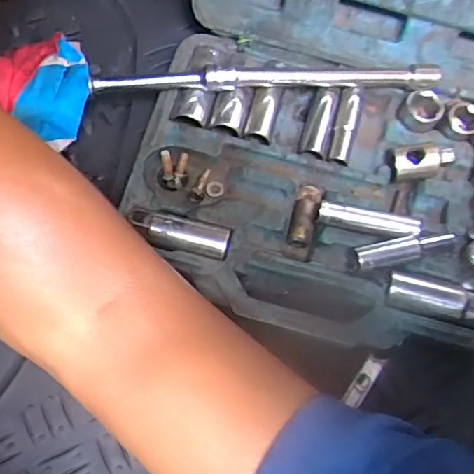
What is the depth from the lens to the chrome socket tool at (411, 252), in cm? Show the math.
Edge pixels: (356, 261), (458, 237)
Real size across the view ≈ 6.5 cm
Apparent size = sqrt((458 - 356)^2 + (261 - 237)^2) = 105 px
Focal length ≈ 540 px
Depth = focal length * real size / apparent size = 540 * 6.5 / 105 = 33.4 cm
